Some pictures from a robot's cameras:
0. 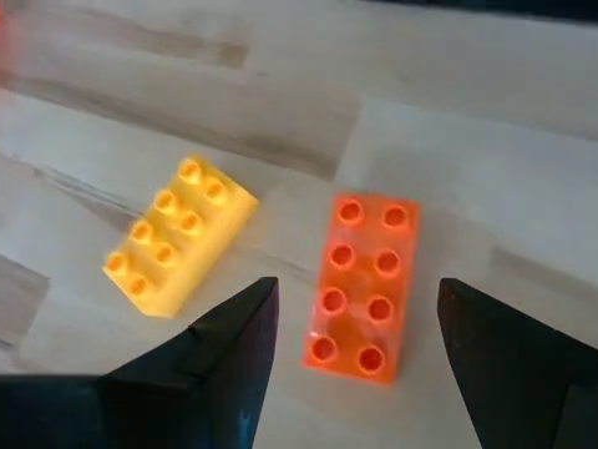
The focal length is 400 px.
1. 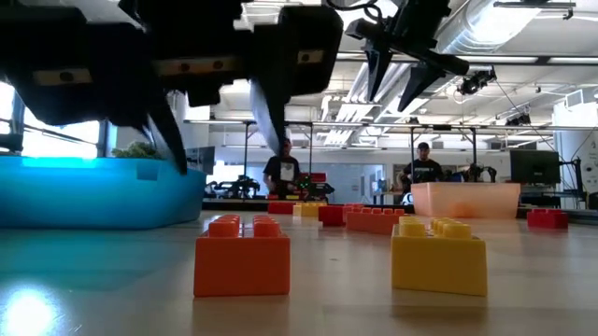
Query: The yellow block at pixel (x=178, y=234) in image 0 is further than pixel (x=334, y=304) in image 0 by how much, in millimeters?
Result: 30 millimetres farther.
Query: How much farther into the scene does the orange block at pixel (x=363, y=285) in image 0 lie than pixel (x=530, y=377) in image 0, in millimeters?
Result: Close to 74 millimetres.
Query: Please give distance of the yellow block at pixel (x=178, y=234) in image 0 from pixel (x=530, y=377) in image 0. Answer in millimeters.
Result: Close to 138 millimetres.
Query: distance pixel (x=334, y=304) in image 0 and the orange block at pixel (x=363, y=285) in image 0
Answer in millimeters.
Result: Around 12 millimetres, point to point.
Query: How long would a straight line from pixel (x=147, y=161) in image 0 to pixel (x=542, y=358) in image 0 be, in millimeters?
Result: Approximately 196 millimetres.
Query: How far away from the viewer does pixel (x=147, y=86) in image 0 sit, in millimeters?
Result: Approximately 225 millimetres.
